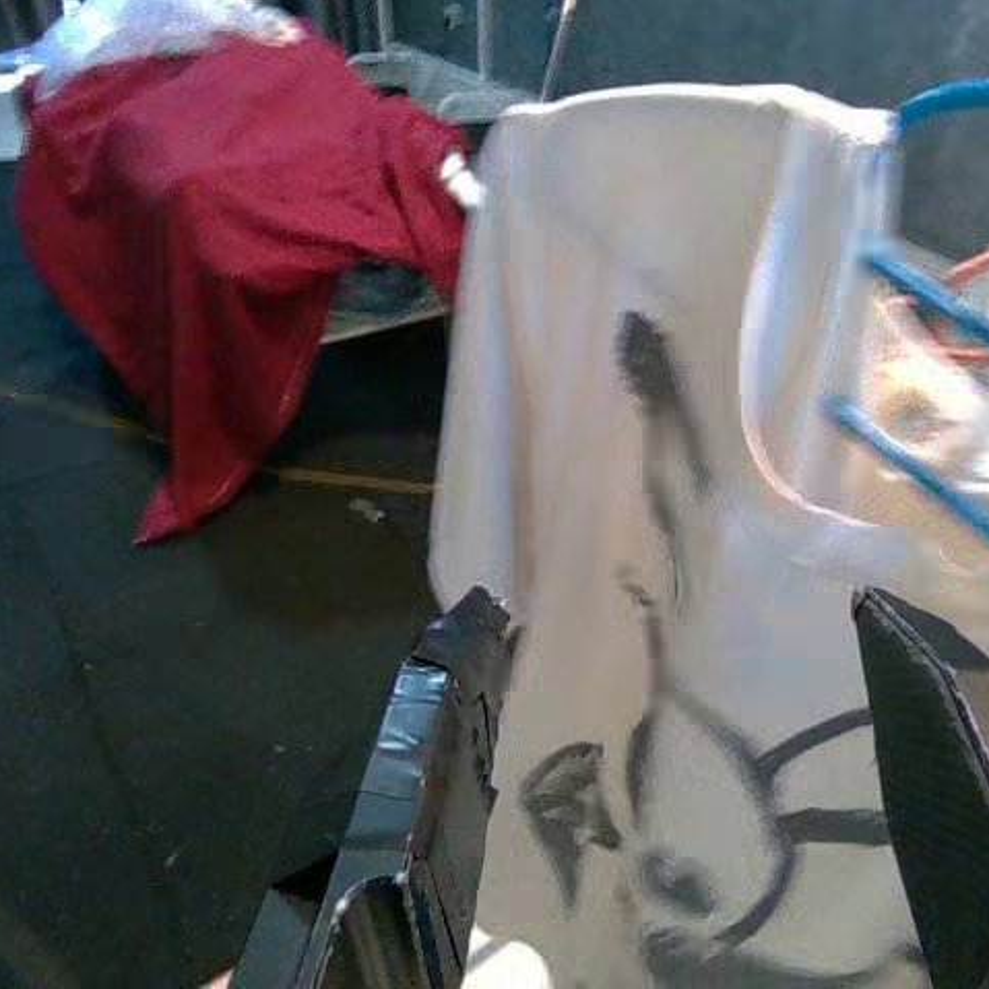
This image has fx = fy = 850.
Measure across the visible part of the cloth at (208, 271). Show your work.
Real size ~ 49.8 cm
Endpoints: (79, 322), (437, 183)
Apparent size = sqrt((437 - 79)**2 + (322 - 183)**2) = 384 px
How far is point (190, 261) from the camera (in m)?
0.916
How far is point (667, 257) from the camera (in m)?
0.273
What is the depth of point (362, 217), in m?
1.000
